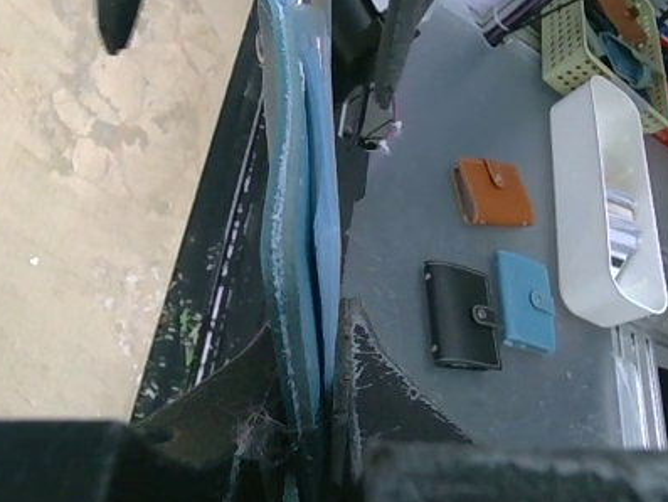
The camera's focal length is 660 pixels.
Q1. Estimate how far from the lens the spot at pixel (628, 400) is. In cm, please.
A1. 78.3

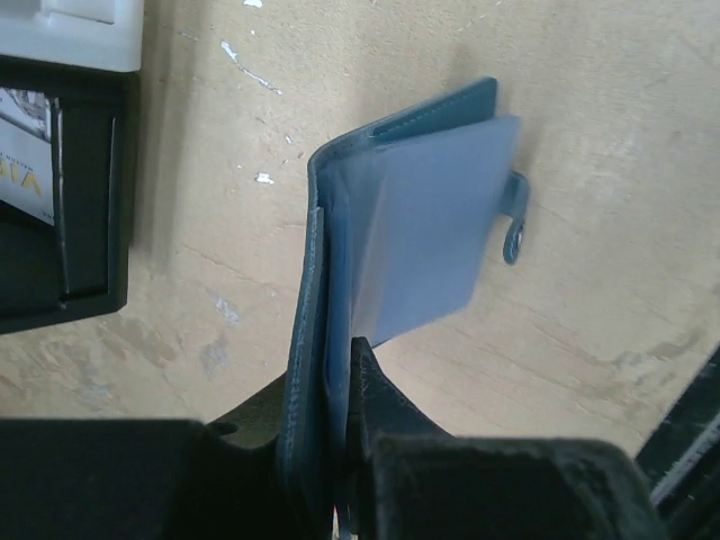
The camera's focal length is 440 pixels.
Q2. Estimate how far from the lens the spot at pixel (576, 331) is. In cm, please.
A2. 21.7

